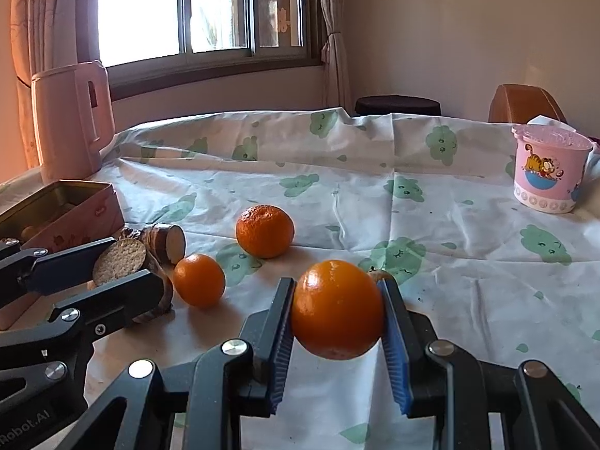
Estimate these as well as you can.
Query: From the camera's viewpoint, on which side of the small orange seen at column 337, row 302 is the pink cup located: right or left?
Result: right
Query: Which direction should the small orange seen at column 337, row 302 be pushed, away from the camera or toward the camera, so it ends up the same distance from the lens as the pink cup?
Result: away from the camera
Query: If the arm was aimed at the small orange seen at column 337, row 302 but stopped at the pink cup, on which side of its target did it miss, left or right?
Result: right
Query: For the small orange seen at column 337, row 302 and the pink cup to be equally far from the camera by moving only the pink cup, should the pink cup go toward the camera or away from the camera?
Result: toward the camera
Query: If the ratio of the length of the pink cup to the length of the small orange seen at column 337, row 302 were reported as less than 1, would that be an error?
Result: yes
Query: Would someone be mistaken to describe the small orange seen at column 337, row 302 as smaller than the pink cup?
Result: no
